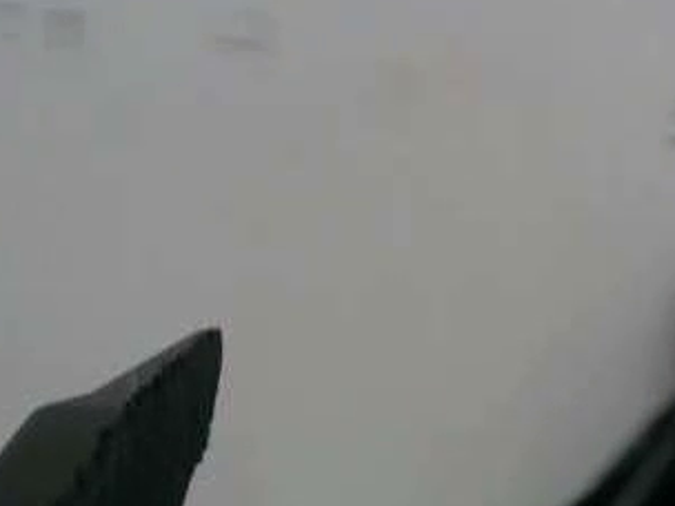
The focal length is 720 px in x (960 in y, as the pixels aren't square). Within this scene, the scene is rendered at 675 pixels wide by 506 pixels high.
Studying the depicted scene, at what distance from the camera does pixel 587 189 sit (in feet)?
1.471

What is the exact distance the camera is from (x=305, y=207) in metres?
0.432

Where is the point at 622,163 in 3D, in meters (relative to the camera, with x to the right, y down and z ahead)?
(0.184, -0.044, 0.451)

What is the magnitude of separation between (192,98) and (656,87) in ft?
0.942

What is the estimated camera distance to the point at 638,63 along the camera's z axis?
453mm

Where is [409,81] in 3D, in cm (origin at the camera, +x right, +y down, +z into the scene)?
(4.5, -7.6, 43.9)

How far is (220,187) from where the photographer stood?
0.428 m

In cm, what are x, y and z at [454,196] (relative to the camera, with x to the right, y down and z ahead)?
(7.2, -2.6, 44.0)

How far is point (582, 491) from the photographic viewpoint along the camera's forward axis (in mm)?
443

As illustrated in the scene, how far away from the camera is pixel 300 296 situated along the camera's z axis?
43.0 cm

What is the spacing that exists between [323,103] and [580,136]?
162 millimetres

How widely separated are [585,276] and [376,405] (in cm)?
14.7

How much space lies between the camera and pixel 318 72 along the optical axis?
17.12 inches

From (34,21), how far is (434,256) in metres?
0.237

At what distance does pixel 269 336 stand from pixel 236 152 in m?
0.081

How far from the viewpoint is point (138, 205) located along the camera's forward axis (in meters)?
0.424

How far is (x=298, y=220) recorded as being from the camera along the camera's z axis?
0.431 meters

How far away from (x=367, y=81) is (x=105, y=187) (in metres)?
0.153
